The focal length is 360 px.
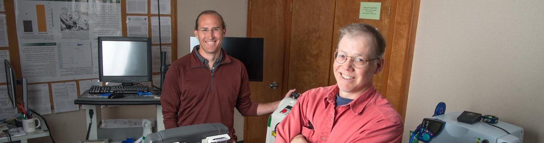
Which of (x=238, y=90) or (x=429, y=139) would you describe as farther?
(x=238, y=90)

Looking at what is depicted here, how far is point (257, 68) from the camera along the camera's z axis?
9.22 ft

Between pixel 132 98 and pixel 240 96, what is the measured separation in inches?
38.6

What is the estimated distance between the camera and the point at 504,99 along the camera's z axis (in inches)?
65.8

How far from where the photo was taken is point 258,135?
365 centimetres

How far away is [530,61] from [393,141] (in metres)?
0.86

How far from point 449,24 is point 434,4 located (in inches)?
6.0

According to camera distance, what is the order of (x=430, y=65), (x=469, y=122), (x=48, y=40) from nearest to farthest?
(x=469, y=122) < (x=430, y=65) < (x=48, y=40)

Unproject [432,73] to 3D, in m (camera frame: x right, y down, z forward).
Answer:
(0.93, 0.01, 2.05)

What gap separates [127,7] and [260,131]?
172cm

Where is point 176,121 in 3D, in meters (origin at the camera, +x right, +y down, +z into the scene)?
(-0.56, 0.30, 2.11)

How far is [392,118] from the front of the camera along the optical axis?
1186 mm

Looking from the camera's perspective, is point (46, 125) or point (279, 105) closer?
point (279, 105)

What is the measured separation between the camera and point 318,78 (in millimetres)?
2887

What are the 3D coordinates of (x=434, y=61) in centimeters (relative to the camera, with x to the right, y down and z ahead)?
(93, -6, 204)

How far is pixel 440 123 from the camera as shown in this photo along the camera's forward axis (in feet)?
5.32

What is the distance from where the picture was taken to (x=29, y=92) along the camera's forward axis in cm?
289

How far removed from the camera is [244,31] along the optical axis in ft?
11.8

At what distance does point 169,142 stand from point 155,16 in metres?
2.41

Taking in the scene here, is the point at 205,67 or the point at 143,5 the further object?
the point at 143,5

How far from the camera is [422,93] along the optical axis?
83.8 inches

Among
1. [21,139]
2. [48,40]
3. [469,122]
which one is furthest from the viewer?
[48,40]

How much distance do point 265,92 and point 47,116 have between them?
1901mm
